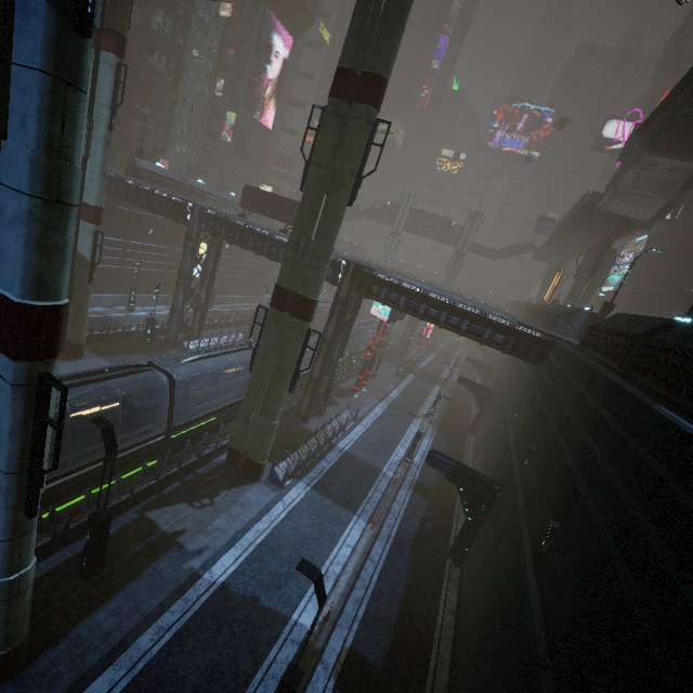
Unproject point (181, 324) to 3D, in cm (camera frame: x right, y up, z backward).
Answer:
(-1459, 196, -3061)

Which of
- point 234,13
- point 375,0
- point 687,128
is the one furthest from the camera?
point 234,13

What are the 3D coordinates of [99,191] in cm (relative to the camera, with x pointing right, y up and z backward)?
(-1460, 917, -2045)

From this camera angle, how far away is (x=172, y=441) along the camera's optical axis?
57.2 feet

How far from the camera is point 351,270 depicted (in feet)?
75.2

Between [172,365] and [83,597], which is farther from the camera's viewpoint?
[172,365]

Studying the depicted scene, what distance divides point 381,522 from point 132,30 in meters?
53.8

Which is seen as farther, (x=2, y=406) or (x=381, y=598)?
(x=381, y=598)

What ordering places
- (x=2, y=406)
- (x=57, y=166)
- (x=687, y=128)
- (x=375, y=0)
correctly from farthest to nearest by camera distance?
(x=687, y=128), (x=375, y=0), (x=2, y=406), (x=57, y=166)

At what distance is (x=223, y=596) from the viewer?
1249 centimetres

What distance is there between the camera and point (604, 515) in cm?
758

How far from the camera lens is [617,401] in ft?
30.5

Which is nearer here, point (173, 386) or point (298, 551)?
point (298, 551)

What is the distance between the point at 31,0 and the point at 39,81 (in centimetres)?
102

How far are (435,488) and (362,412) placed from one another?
9.45 metres

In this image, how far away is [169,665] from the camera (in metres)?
10.2

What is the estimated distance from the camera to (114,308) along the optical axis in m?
33.8

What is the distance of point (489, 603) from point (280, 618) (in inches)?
287

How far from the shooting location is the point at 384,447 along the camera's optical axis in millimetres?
26125

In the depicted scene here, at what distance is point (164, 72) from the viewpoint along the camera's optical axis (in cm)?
4450

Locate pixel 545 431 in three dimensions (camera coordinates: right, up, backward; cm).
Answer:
(801, -342, -1396)

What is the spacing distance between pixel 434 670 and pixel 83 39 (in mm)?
19269

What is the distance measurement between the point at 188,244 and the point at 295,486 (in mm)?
20496
